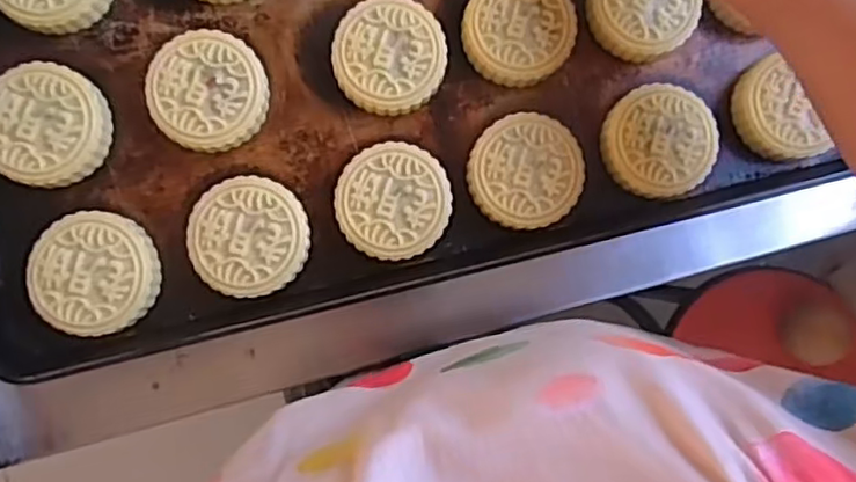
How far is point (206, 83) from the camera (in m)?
0.45
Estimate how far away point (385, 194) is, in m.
0.46
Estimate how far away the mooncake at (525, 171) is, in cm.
47.7
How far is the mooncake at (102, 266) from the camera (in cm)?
44.5
